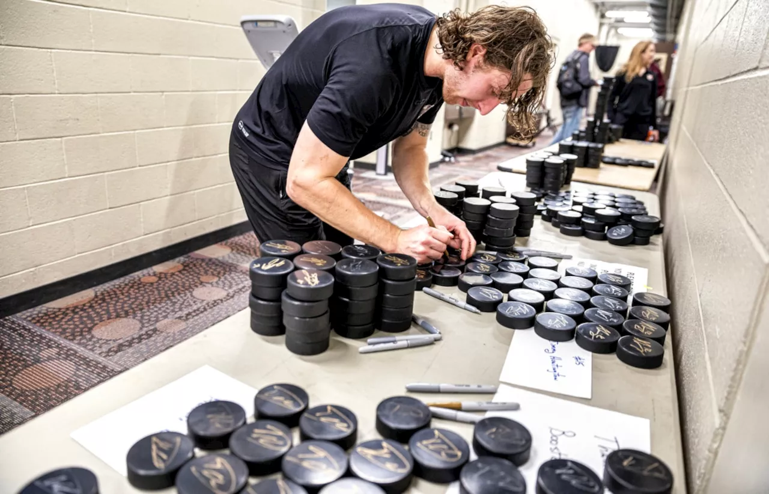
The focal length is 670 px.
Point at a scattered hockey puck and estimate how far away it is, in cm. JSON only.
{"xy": [636, 473], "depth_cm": 75.6}
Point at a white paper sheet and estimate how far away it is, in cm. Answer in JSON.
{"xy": [160, 413], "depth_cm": 83.6}
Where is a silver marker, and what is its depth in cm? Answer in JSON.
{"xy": [452, 387], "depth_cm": 89.1}
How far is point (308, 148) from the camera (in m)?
1.084
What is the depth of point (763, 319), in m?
0.705
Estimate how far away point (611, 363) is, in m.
0.981
